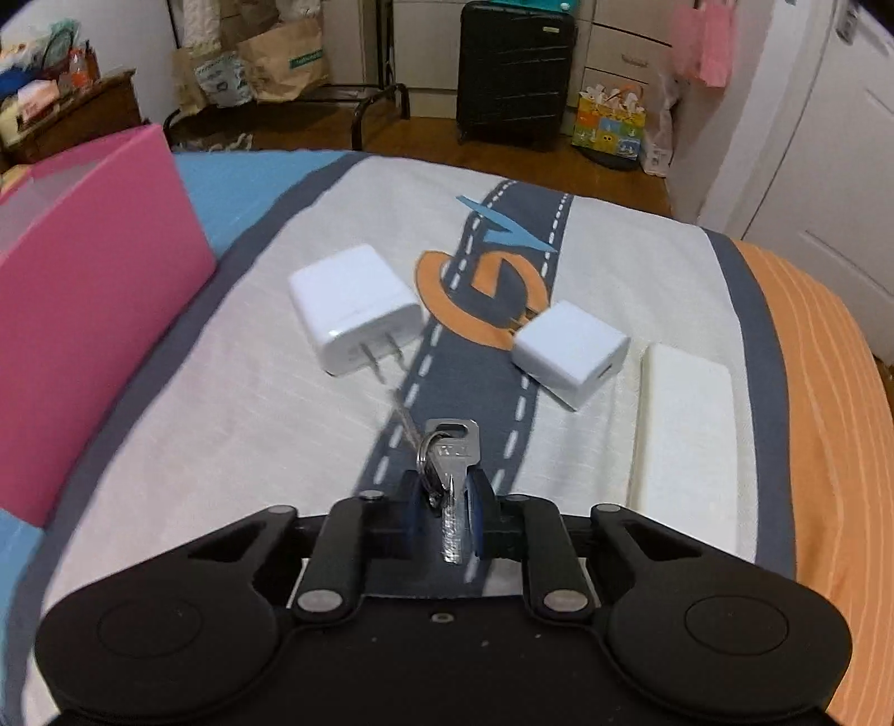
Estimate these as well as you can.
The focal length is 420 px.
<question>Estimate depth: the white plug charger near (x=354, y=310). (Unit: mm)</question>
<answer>178 mm</answer>
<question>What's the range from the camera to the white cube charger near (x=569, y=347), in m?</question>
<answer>0.175 m</answer>
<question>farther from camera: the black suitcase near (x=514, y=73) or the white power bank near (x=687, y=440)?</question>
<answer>The black suitcase</answer>
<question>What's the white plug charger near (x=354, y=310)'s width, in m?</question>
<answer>0.050 m</answer>
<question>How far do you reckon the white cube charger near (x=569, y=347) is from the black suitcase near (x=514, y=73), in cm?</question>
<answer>130.6 cm</answer>
